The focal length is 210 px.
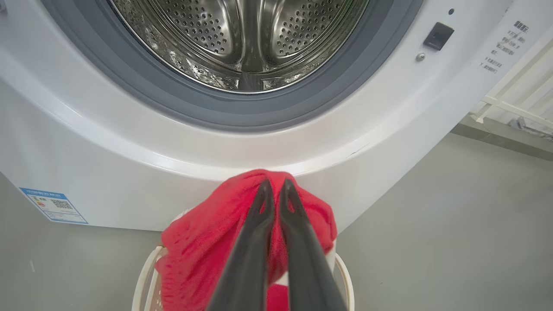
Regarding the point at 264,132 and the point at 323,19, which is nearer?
the point at 264,132

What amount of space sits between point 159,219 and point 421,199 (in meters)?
0.773

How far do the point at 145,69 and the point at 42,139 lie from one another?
0.151 meters

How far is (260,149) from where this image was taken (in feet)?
0.949

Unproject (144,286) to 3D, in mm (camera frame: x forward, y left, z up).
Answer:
(245, 158, -162)

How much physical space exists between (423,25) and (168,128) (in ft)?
0.940

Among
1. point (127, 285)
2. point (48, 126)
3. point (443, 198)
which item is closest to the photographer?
point (48, 126)

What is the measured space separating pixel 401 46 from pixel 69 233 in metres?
0.590

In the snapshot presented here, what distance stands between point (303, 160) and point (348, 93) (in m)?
0.112

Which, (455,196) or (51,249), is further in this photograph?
(455,196)

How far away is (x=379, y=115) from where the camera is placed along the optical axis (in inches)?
9.95

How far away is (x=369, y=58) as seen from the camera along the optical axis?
0.665 ft

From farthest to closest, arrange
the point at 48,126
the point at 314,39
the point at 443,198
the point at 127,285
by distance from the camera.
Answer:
the point at 443,198 → the point at 314,39 → the point at 127,285 → the point at 48,126

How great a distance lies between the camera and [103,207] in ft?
1.131

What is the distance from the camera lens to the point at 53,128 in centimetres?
22.0

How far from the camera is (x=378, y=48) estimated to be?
196 mm

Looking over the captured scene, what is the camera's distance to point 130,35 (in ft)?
0.748

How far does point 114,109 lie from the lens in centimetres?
22.9

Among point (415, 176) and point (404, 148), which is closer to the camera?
point (404, 148)

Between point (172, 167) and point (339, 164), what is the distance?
22.7 centimetres

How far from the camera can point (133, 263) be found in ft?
1.207

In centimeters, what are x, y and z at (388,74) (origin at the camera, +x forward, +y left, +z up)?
(21.6, -11.6, 8.0)

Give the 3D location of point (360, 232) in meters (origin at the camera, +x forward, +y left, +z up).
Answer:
(0.541, -0.215, -0.211)
